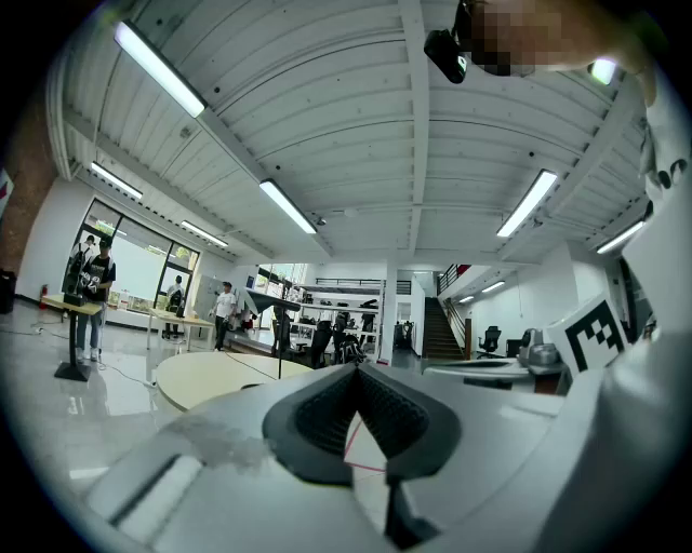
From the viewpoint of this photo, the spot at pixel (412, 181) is 1.61 metres away.
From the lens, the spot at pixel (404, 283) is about 5.40 metres away.
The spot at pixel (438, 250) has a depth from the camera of 2.96 metres.
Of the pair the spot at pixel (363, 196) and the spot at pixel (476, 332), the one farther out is the spot at pixel (476, 332).
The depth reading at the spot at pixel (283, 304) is 0.69 metres.
